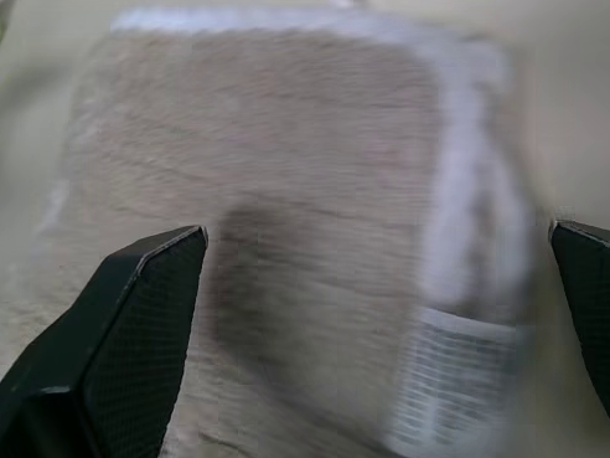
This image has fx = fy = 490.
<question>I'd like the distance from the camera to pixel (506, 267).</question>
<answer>91 mm</answer>
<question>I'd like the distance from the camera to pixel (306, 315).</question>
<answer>106 mm</answer>
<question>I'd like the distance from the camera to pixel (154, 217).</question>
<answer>130 mm</answer>
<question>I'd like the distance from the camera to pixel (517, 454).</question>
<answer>82 mm</answer>
